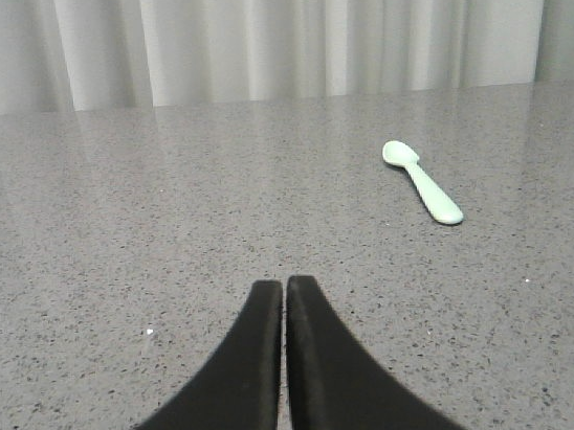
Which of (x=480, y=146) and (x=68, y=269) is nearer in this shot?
(x=68, y=269)

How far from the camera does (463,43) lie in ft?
2.571

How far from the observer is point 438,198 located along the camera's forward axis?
42.0cm

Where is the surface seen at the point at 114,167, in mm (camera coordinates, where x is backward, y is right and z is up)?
(-541, -180, 49)

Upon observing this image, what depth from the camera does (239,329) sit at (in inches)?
3.71

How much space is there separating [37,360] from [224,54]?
23.17 inches

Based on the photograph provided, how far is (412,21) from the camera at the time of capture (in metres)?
0.749

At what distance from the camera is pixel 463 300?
31.3 cm

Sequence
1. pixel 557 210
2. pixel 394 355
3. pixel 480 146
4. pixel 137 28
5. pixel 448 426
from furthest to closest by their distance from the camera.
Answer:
pixel 137 28
pixel 480 146
pixel 557 210
pixel 394 355
pixel 448 426

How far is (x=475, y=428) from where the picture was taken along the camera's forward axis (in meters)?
0.234

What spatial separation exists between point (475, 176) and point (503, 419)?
0.278 m

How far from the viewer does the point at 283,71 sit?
782 mm

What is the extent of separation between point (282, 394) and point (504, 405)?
0.100 meters

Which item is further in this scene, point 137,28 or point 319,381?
point 137,28

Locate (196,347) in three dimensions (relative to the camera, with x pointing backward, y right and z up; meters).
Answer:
(-0.287, -0.049, -0.072)

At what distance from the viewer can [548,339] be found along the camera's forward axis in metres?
0.280

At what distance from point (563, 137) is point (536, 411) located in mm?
399

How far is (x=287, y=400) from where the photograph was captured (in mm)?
247

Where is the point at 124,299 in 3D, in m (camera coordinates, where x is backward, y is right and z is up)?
(-0.330, -0.102, -0.053)

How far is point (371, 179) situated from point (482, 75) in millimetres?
423

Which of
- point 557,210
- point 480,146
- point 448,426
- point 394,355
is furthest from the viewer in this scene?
point 480,146

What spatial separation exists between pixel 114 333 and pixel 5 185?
0.959 feet

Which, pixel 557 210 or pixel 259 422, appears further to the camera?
pixel 557 210
